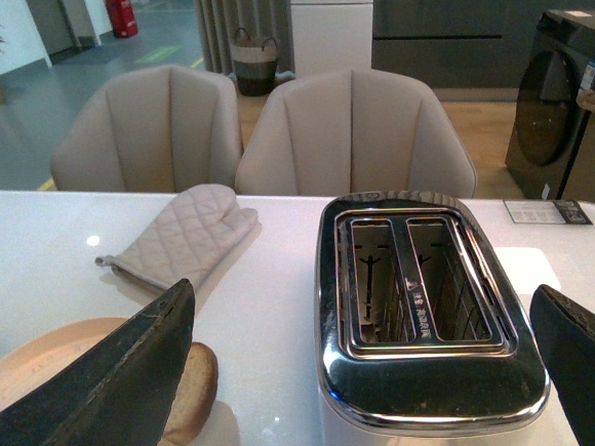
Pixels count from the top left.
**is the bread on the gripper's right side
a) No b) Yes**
a

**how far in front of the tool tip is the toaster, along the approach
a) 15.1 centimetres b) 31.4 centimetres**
a

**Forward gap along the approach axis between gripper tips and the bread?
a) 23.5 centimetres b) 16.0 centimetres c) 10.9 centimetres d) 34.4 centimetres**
b

